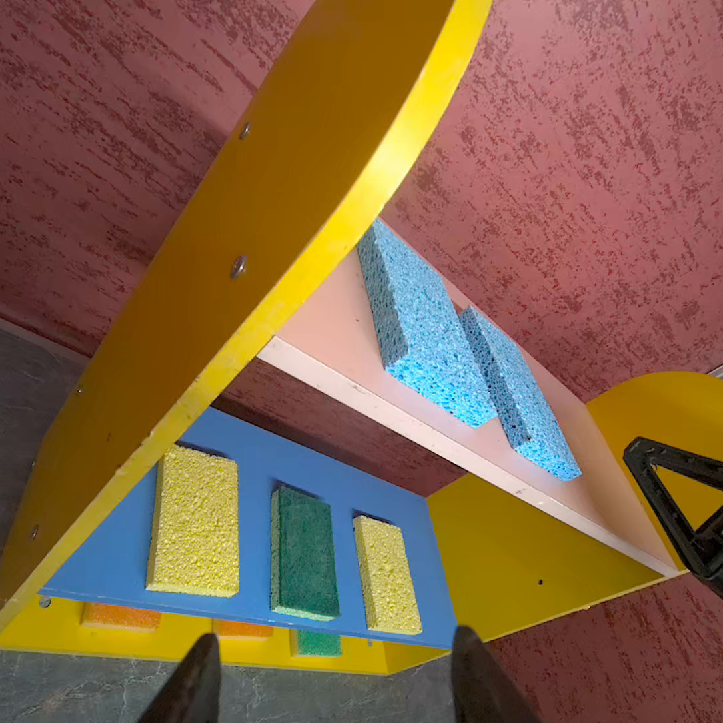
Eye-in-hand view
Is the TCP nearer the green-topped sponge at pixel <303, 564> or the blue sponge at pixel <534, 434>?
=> The blue sponge.
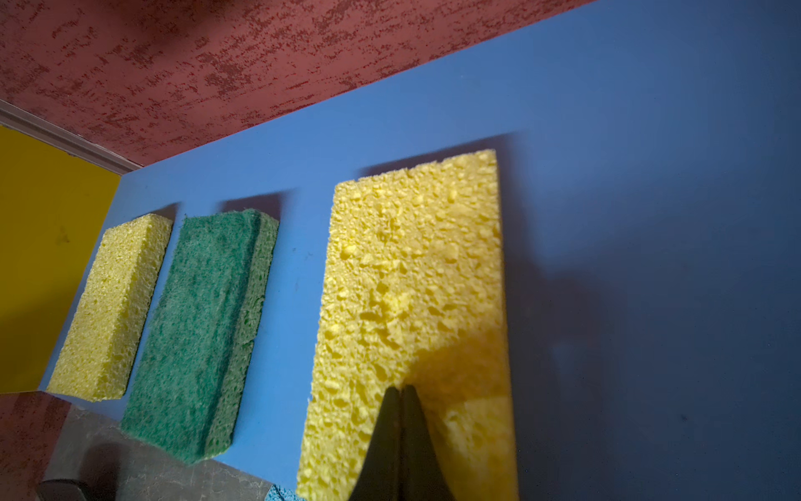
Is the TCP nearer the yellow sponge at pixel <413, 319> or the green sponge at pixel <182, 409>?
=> The yellow sponge.
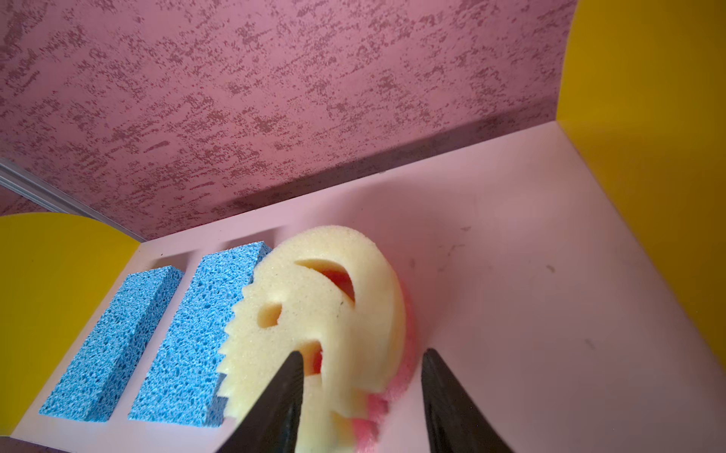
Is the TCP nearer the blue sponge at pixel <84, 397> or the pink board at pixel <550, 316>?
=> The pink board.
